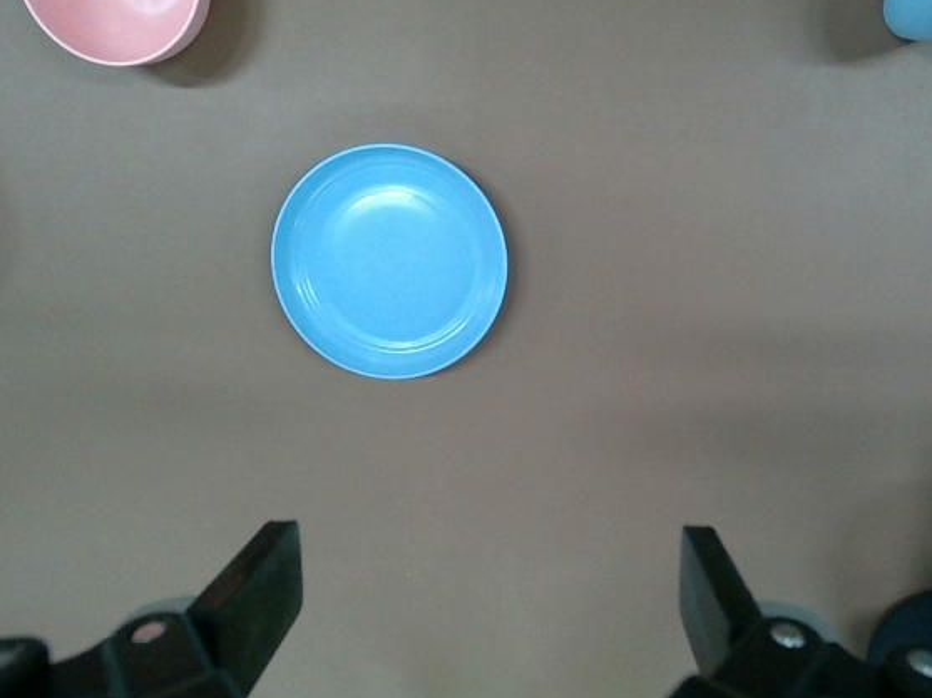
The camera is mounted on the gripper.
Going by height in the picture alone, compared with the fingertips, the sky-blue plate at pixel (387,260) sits higher.
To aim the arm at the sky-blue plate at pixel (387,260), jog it 117 millimetres left and 53 millimetres up.
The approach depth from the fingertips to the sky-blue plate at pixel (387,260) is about 405 millimetres.
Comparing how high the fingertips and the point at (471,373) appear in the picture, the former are lower.
